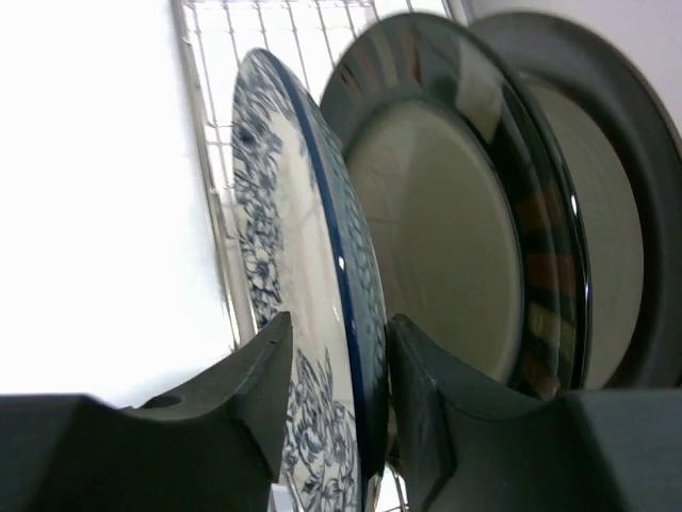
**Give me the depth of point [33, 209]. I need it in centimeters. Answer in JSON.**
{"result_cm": 31.4}

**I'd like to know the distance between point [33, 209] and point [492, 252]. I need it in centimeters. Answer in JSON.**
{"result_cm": 33.5}

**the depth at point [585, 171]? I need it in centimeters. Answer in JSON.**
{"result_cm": 15.5}

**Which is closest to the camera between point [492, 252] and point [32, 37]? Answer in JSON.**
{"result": "point [492, 252]"}

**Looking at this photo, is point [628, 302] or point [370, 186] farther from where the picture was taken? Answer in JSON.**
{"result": "point [370, 186]"}

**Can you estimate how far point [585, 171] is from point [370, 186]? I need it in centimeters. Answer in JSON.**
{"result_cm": 10.5}

